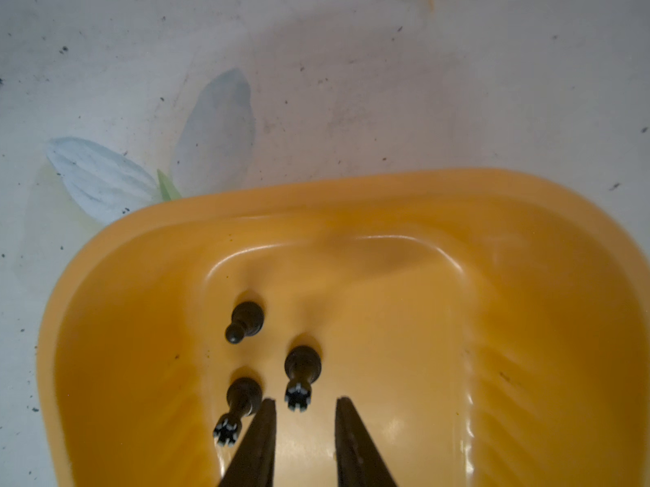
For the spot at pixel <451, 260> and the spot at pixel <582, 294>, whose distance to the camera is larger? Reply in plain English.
The spot at pixel <451, 260>.
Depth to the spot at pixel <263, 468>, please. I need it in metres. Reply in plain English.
Depth: 0.06 metres.
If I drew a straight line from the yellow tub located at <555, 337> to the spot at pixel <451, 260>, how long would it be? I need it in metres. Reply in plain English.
Best guess: 0.04 metres.
